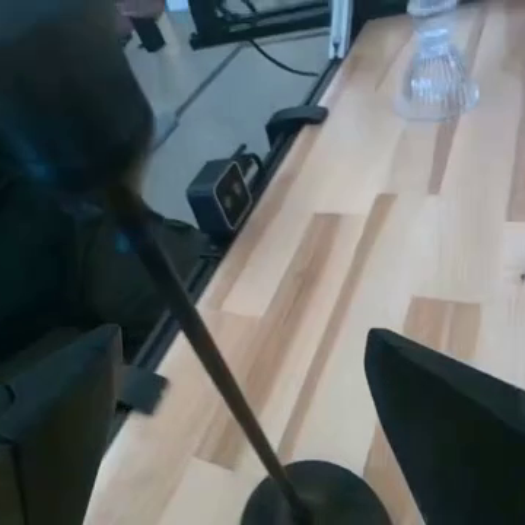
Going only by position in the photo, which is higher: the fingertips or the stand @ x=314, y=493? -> The fingertips.
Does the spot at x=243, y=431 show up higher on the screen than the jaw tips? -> No.
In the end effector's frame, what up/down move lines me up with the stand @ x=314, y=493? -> Down by 11.6 centimetres.
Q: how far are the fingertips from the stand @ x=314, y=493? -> 14.1 centimetres.
